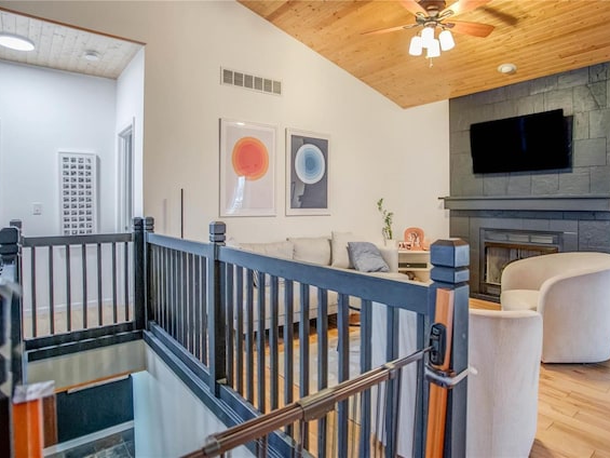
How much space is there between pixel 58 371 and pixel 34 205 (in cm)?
212

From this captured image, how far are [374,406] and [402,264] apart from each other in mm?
3390

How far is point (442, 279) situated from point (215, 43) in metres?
3.89

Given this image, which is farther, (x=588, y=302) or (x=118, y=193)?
(x=118, y=193)

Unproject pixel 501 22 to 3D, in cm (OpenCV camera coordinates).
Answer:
(185, -194, 356)

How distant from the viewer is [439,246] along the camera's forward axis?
3.49 ft

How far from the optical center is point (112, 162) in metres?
4.69

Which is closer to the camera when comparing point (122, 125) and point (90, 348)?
point (90, 348)

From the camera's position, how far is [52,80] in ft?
14.3

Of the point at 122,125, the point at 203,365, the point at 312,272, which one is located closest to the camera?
the point at 312,272

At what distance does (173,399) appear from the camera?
9.46ft

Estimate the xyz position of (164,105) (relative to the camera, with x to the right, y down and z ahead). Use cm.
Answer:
(-136, -120, 381)

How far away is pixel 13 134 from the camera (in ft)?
13.6

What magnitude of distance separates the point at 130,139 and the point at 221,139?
1206mm

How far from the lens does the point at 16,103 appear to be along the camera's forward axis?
4183 millimetres

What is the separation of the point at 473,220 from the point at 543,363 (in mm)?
2440

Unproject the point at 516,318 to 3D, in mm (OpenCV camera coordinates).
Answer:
(965, 406, 1724)

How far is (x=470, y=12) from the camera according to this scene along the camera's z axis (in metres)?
3.54

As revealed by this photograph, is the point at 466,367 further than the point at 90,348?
No

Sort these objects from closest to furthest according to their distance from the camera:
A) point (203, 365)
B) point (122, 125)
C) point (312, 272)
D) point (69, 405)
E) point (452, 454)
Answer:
point (452, 454), point (312, 272), point (69, 405), point (203, 365), point (122, 125)

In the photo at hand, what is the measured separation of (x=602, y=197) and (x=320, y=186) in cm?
312

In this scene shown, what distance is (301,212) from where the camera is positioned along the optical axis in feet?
15.8

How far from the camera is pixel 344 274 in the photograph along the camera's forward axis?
1.39m
